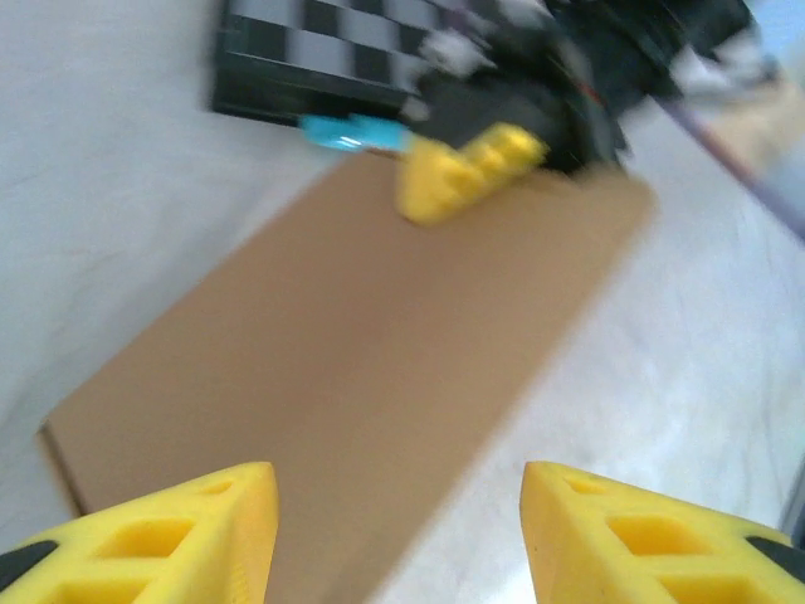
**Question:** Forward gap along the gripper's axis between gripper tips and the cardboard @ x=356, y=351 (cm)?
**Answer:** 9.8 centimeters

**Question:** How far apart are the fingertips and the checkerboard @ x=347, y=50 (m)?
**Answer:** 0.365 meters

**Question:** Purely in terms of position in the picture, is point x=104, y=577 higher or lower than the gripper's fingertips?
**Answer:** Lower

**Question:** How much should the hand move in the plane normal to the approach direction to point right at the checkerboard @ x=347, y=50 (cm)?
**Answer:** Left: 3.6 centimeters, up: 8.1 centimeters

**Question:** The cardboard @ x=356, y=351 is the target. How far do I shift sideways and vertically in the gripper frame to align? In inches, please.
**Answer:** Left: 0.6 inches, down: 1.2 inches

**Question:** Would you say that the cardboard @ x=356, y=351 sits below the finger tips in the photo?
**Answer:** No

